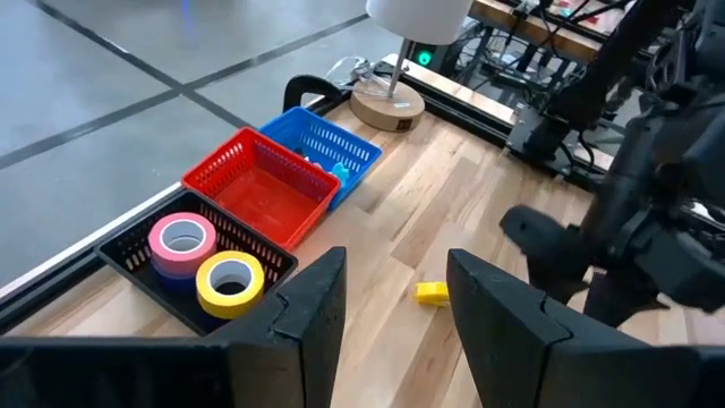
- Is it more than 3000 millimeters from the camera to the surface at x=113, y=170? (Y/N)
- N
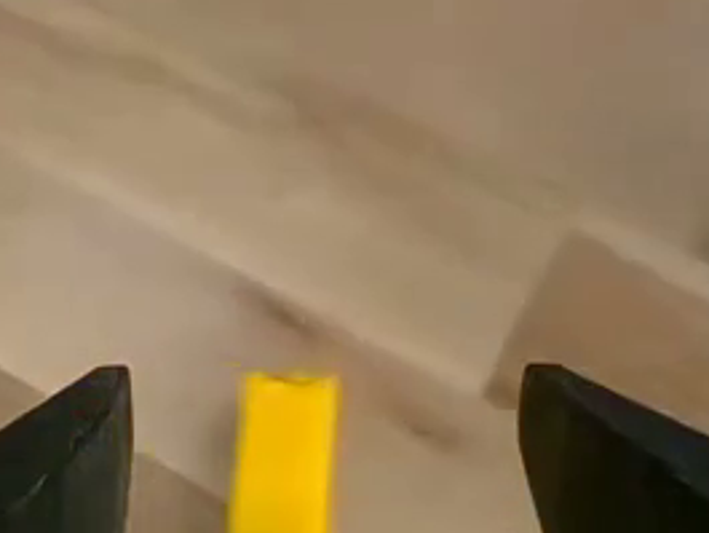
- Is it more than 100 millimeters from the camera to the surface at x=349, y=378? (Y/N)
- Y
